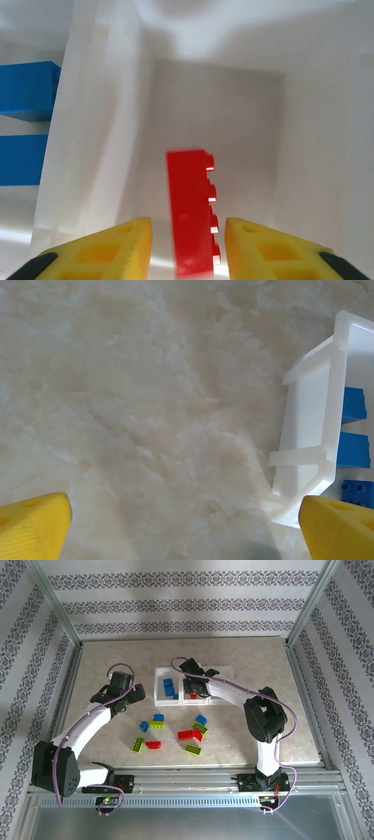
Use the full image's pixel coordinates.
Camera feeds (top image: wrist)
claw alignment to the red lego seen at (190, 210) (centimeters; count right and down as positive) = 0.1, -0.7
